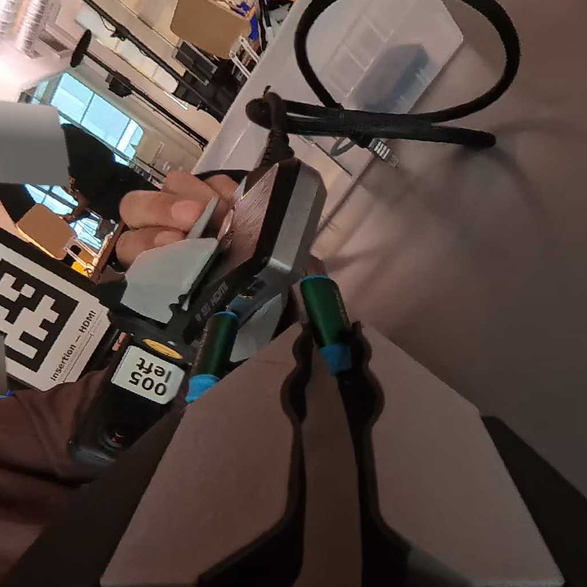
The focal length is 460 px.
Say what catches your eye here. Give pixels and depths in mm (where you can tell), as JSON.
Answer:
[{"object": "seated plug", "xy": [216, 344], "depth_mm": 161}, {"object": "switch", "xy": [275, 231], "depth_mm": 148}, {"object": "braided black cable", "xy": [403, 53]}]

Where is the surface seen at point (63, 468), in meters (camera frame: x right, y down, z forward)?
(-0.223, 0.176, 0.449)

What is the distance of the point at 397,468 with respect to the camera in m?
0.076

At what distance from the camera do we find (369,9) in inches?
14.50

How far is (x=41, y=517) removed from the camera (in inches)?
16.51

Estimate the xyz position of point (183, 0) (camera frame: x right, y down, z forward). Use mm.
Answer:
(-335, -907, 1701)

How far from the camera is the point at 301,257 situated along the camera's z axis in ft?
0.493

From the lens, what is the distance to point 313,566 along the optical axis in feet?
0.690

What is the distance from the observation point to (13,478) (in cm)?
43.2

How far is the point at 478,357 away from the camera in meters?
0.198

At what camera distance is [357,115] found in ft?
0.856
